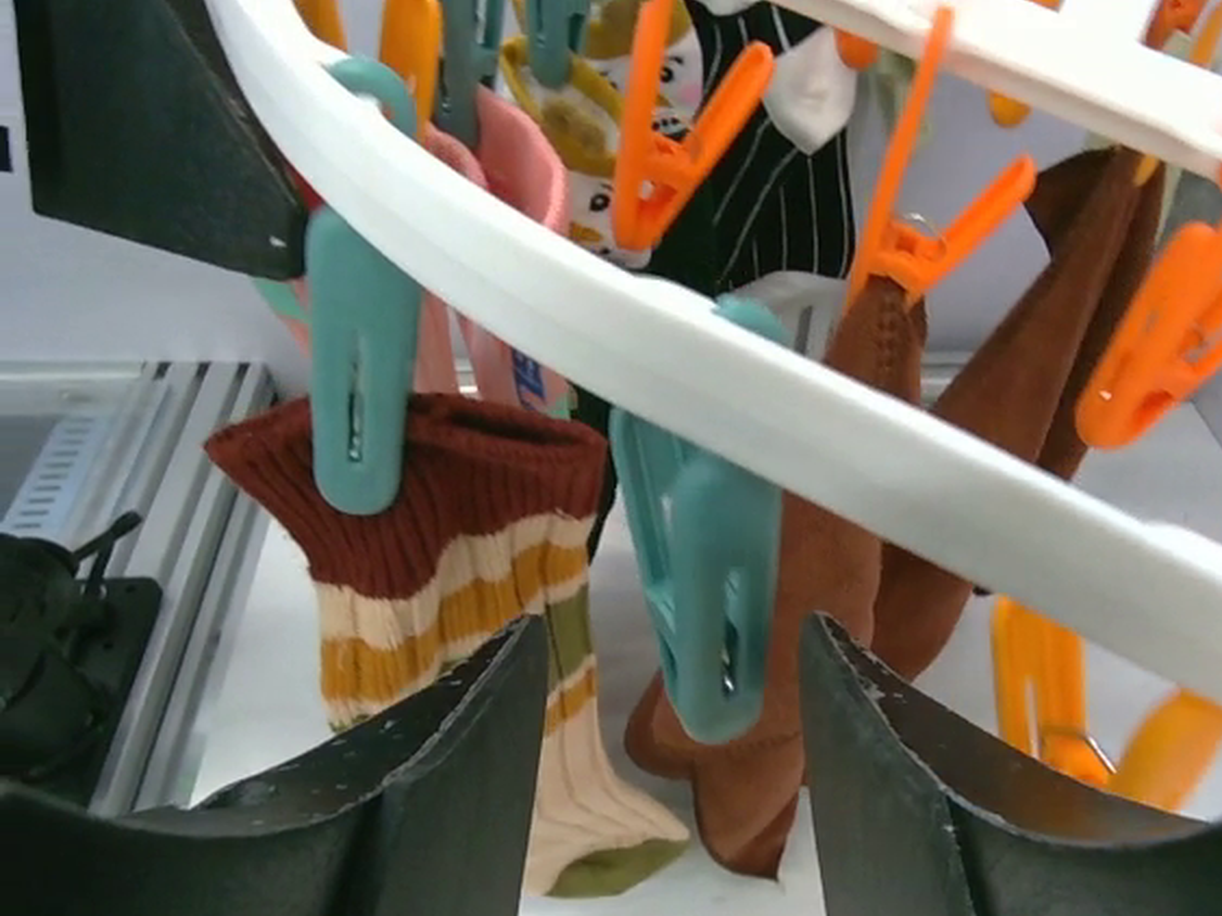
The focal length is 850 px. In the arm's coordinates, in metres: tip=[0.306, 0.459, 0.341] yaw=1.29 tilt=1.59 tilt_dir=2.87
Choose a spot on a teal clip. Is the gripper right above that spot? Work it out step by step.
Teal clip: pixel (686, 545)
Spot straight below the gripper: (673, 636)
Offset right in the image ≈ 0.000 m
Offset up in the image ≈ -0.003 m
Image right, in the arm's axes = (cos(yaw), sin(yaw)) = (cos(1.29), sin(1.29)) = (0.277, 0.961)
Image up, in the arm's axes = (-sin(yaw), cos(yaw)) = (-0.961, 0.277)
Move = offset right × image right + offset up × image up = 0.000 × (0.277, 0.961) + (-0.003) × (-0.961, 0.277) = (0.003, -0.001) m
Target = tip + move = (0.306, 0.459) + (0.003, -0.001) = (0.309, 0.458) m
Distance to move = √(0.003² + (-0.001)²) = 0.003 m
Lined up (within 0.02 m)? 0.003 < 0.02, so yes
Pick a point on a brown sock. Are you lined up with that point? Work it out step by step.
Brown sock: pixel (884, 352)
Spot straight below the gripper: (673, 636)
Offset right in the image ≈ 0.050 m
Offset up in the image ≈ 0.086 m
Image right, in the arm's axes = (cos(yaw), sin(yaw)) = (cos(1.29), sin(1.29)) = (0.277, 0.961)
Image up, in the arm's axes = (-sin(yaw), cos(yaw)) = (-0.961, 0.277)
Move = offset right × image right + offset up × image up = 0.050 × (0.277, 0.961) + 0.086 × (-0.961, 0.277) = (-0.069, 0.072) m
Target = tip + move = (0.306, 0.459) + (-0.069, 0.072) = (0.237, 0.531) m
Distance to move = √((-0.069)² + 0.072²) = 0.100 m
Lined up (within 0.02 m)? 0.100 ≥ 0.02, so no
